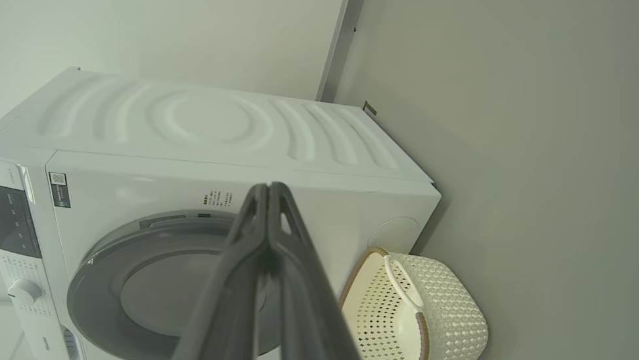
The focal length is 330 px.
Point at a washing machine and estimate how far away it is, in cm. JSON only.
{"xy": [116, 169], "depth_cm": 49.7}
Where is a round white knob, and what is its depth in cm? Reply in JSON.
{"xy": [25, 292], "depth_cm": 59.4}
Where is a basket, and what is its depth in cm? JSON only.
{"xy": [432, 322], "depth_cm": 47.8}
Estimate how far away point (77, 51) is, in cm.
100.7
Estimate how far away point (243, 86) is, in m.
1.13
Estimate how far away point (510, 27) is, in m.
0.55
